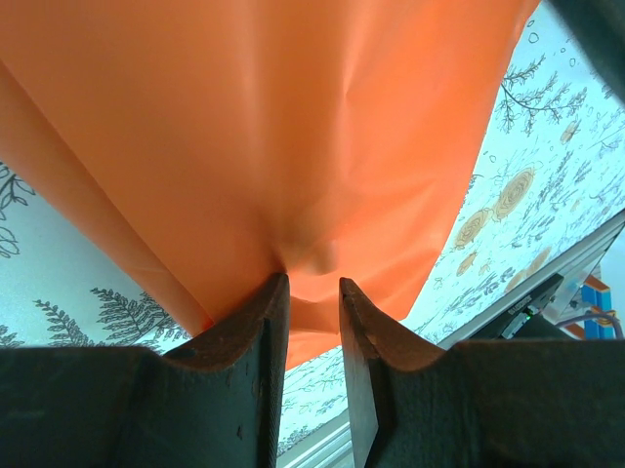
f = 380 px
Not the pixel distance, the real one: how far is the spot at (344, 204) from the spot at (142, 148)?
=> about 0.074 m
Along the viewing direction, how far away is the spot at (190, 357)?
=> about 0.070 m
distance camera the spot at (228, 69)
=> about 0.091 m
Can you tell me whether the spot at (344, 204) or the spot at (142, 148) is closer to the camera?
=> the spot at (142, 148)
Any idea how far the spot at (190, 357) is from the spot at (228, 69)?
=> about 0.065 m
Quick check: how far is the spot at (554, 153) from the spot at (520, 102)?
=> about 0.087 m
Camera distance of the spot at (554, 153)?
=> about 0.252 m
